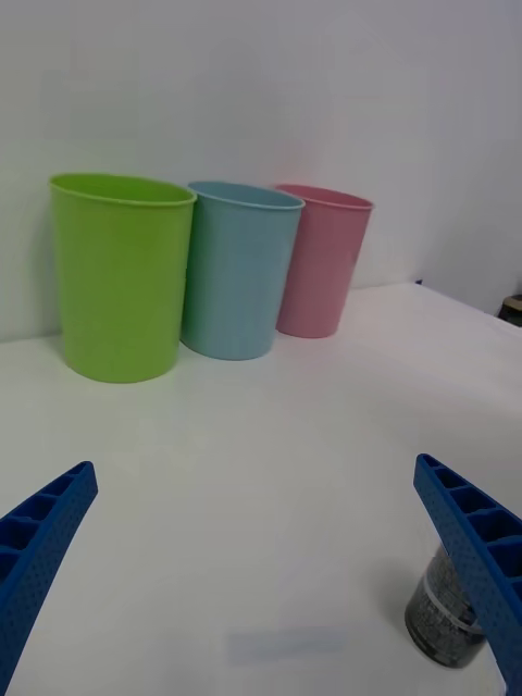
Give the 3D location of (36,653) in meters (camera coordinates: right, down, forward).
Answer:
(-0.141, 0.192, 0.268)

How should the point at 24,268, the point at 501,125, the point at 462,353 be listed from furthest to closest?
1. the point at 501,125
2. the point at 462,353
3. the point at 24,268

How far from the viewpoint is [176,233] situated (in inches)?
18.96

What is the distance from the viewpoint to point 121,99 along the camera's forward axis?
0.525 meters

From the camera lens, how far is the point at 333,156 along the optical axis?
0.763 meters

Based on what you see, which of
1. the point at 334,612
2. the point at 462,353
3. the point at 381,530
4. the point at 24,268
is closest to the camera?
the point at 334,612

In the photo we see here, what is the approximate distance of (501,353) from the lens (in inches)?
31.60

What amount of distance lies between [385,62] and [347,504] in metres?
0.731

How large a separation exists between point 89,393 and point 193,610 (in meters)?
0.290

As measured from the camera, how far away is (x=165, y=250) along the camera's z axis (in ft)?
1.574

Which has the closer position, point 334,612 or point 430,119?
point 334,612

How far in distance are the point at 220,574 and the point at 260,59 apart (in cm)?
64.9

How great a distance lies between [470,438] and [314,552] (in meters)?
0.295

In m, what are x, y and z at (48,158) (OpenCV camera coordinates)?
(-0.254, -0.231, 0.510)

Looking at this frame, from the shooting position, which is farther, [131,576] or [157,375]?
[157,375]

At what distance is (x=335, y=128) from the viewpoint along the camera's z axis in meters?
0.737

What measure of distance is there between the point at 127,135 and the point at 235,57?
18.7 cm

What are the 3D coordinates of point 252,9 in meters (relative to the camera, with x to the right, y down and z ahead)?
(-0.009, -0.455, 0.564)

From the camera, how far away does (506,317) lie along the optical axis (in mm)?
1577

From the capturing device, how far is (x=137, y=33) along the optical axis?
50.2 cm

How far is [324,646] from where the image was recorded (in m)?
0.297

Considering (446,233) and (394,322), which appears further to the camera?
(446,233)

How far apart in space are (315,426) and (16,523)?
430 millimetres
